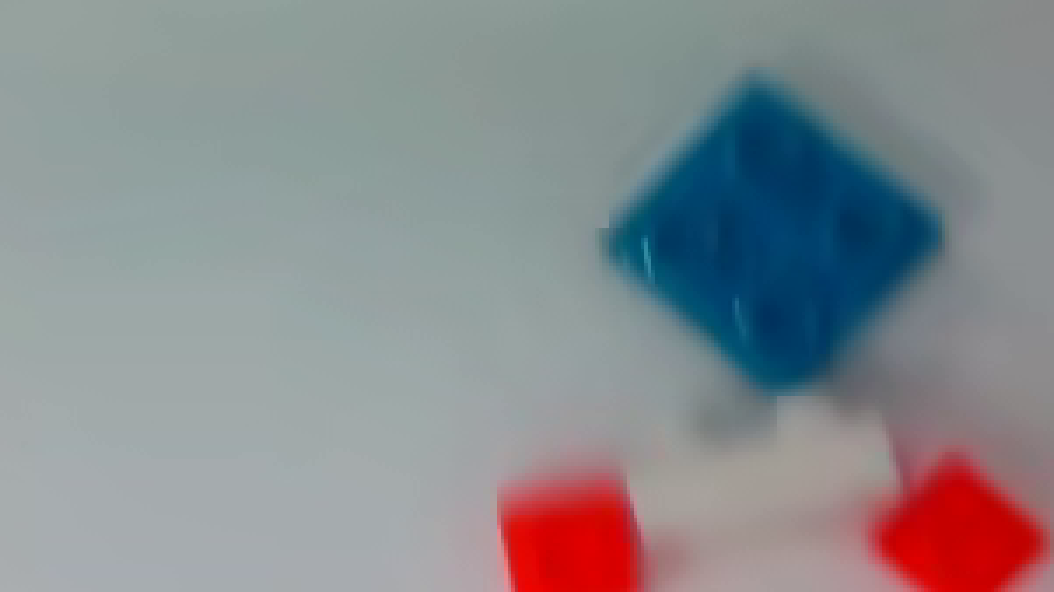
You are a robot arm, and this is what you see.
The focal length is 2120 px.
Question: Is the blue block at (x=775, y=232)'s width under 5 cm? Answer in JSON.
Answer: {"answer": true}

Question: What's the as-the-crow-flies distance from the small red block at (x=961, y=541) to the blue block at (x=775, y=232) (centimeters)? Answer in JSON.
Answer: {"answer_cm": 4.3}

